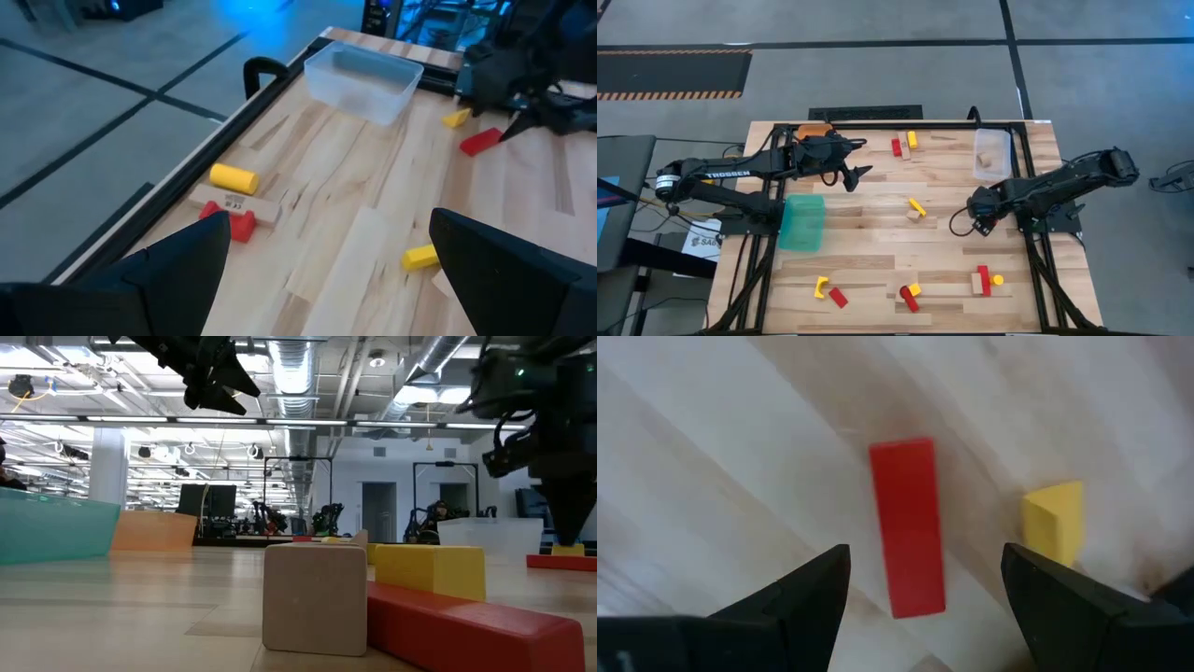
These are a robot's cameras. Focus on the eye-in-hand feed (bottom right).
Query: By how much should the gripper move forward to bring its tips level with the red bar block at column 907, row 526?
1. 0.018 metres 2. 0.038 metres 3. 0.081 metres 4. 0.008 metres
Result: 1. 0.018 metres
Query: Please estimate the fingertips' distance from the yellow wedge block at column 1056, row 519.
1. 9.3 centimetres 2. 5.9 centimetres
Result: 2. 5.9 centimetres
